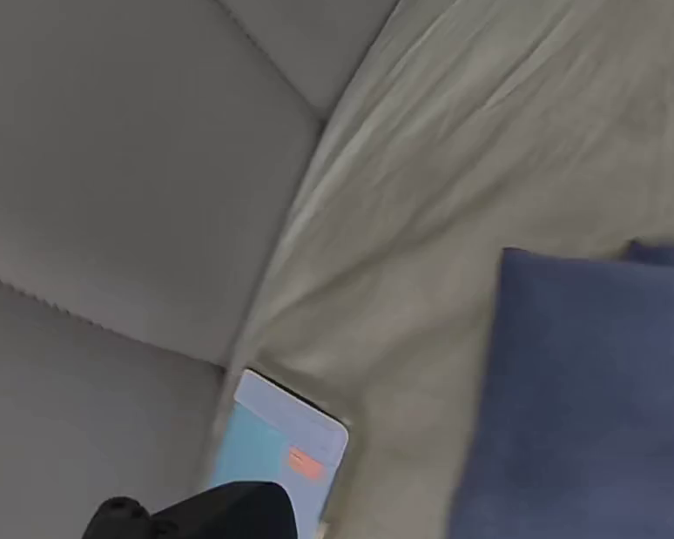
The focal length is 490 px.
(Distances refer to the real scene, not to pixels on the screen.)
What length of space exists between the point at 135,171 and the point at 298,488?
0.15 meters

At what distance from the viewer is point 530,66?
0.24 m

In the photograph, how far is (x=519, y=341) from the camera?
0.599ft

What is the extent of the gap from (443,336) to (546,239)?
60 mm

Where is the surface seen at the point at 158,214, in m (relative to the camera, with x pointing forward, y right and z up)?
(0.236, -0.087, 0.025)

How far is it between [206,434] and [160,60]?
0.619 ft

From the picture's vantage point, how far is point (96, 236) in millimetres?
212

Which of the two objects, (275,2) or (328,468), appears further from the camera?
(275,2)

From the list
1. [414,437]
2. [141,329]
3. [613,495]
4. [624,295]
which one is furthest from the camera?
[141,329]

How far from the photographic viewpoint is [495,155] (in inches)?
8.92

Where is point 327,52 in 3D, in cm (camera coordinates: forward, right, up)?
(30.0, -1.3, 13.4)

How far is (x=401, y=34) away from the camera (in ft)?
1.03

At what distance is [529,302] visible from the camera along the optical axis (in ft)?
0.61

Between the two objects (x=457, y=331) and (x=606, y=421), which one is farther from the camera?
(x=457, y=331)

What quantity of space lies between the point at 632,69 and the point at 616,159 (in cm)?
5.7

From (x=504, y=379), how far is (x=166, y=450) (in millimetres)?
178

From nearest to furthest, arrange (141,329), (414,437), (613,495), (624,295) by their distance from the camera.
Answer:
(613,495), (624,295), (414,437), (141,329)

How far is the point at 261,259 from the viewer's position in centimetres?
29.1

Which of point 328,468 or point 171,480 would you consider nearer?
point 328,468

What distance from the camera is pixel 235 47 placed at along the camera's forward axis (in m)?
0.25

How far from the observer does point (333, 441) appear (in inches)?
8.01

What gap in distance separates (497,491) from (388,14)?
0.32 meters

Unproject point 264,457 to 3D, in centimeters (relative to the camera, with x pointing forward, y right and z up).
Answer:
(22.5, -3.8, -8.5)
